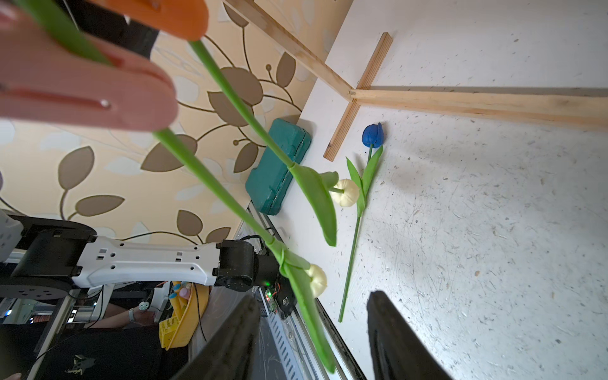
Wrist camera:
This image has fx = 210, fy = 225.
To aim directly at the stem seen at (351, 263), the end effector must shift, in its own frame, down.
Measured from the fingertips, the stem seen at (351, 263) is 28 cm away.
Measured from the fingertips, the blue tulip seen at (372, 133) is 33 cm away.
